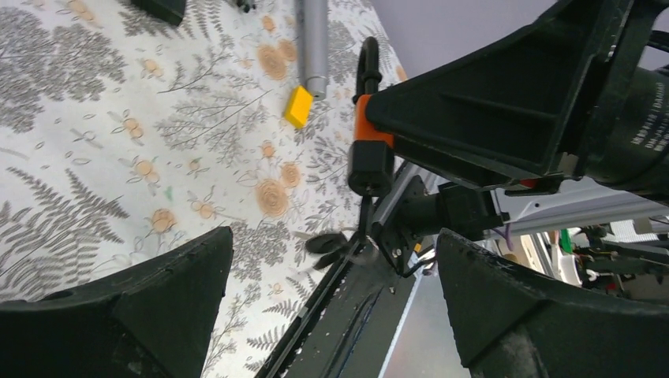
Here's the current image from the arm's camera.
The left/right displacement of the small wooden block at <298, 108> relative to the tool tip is 4.3 centimeters left.
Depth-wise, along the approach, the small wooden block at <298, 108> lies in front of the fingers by 25.9 centimeters.
